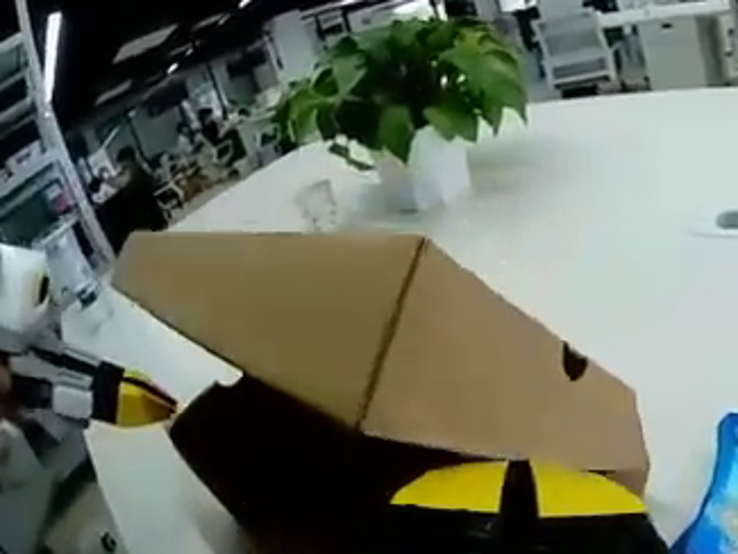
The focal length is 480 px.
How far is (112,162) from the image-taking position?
5674 mm

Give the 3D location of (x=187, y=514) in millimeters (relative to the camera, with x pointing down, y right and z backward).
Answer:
(213, -182, -384)

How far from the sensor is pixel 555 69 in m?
2.938

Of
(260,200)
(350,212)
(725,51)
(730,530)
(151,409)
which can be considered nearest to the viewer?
(730,530)

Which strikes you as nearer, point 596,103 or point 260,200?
point 596,103

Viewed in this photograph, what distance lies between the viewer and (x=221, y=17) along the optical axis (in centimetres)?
580.1

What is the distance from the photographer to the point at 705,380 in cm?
26.6

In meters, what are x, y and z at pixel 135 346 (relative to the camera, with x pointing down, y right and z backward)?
(0.126, -0.426, -0.782)

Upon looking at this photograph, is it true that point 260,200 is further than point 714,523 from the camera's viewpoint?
Yes

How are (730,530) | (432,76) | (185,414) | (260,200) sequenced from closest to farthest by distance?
(730,530)
(185,414)
(432,76)
(260,200)

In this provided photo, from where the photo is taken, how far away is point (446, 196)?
2.417 ft

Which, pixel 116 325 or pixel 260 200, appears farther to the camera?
pixel 260 200

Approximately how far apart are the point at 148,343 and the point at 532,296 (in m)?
0.634

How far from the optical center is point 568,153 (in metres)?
0.725

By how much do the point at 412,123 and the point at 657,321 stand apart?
42.3 centimetres

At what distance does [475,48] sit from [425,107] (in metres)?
0.120

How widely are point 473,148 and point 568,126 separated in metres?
0.204

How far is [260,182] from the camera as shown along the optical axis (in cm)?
155.4

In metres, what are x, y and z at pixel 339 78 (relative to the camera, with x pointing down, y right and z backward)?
(-0.249, -0.048, -0.579)

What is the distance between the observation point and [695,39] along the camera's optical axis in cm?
216.1

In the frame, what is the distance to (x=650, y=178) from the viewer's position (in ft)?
1.764

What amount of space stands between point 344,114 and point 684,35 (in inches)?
108.80

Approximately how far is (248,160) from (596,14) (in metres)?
4.094
